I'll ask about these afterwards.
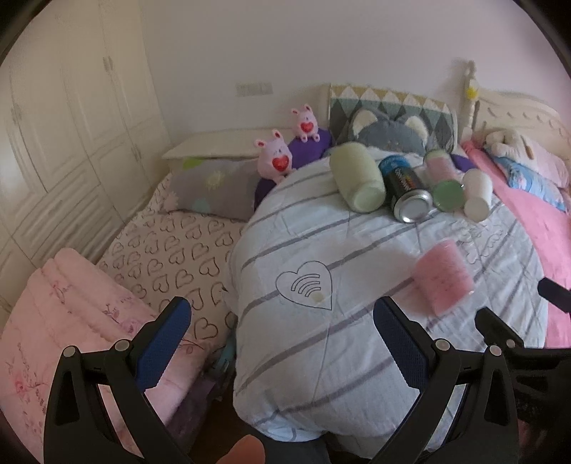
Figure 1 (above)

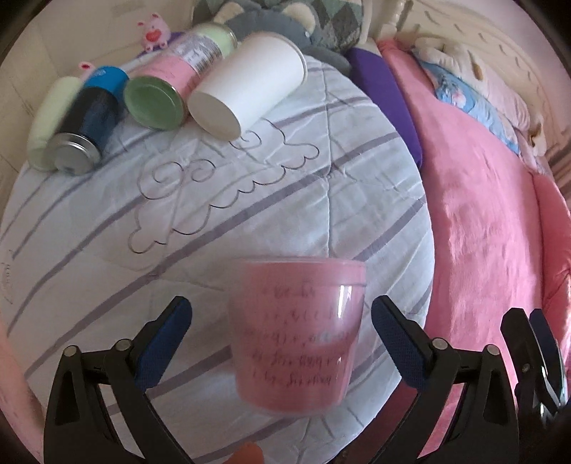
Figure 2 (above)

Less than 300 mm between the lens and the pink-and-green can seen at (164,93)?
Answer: Yes
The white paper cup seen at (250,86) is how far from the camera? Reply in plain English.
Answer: That's 129 mm.
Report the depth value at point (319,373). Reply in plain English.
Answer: 74 mm, roughly.
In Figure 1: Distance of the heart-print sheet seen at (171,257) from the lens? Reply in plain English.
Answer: I'd estimate 899 mm.
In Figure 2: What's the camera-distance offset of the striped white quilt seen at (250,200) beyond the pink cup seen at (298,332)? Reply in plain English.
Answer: 73 mm more distance.
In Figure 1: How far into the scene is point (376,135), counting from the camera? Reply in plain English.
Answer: About 830 mm from the camera.
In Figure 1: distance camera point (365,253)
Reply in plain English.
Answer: I'd estimate 265 mm.
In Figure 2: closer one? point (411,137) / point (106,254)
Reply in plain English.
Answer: Point (106,254), it seems.
